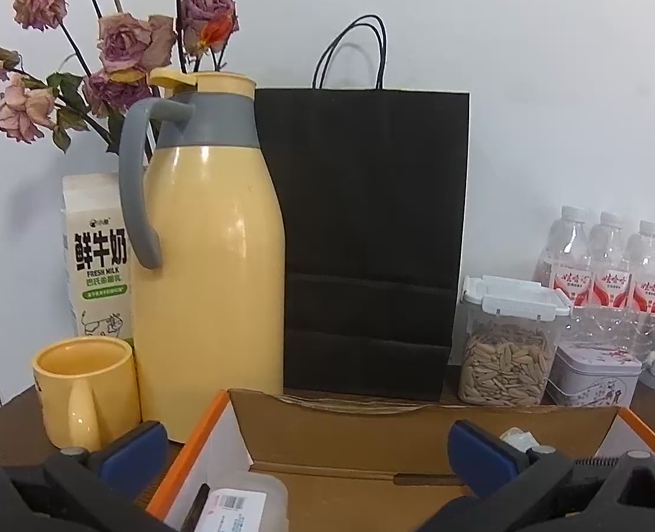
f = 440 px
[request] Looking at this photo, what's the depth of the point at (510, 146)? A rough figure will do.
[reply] 522 mm or so.
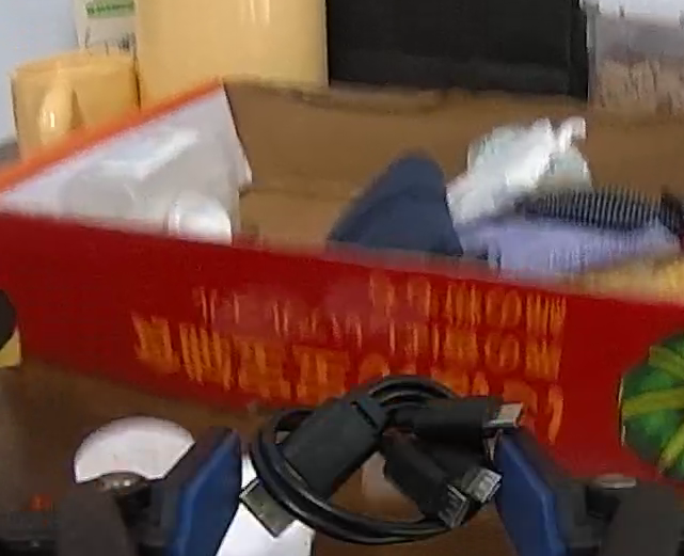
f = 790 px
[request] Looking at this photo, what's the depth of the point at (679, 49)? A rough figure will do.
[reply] 493 mm or so.
